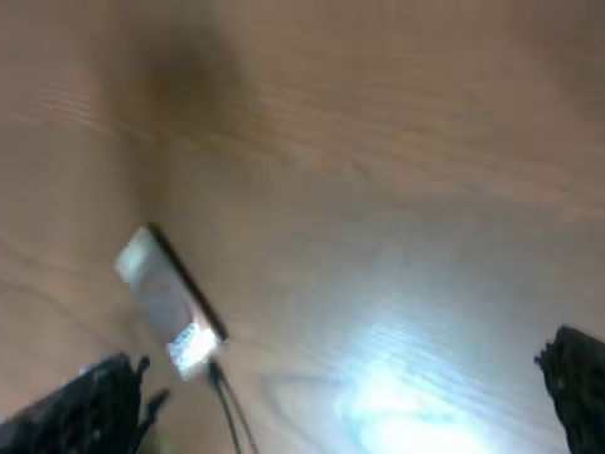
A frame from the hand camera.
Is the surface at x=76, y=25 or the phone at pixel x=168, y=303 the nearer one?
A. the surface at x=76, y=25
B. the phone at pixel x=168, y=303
B
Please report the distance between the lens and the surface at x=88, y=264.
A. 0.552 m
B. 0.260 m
A
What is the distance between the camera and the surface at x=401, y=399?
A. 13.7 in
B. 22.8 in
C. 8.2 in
A
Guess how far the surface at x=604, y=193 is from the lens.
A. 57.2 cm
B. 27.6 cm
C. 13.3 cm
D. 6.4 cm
B
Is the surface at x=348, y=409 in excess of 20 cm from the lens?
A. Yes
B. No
A
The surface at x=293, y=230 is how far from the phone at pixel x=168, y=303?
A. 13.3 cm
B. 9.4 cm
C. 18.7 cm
C
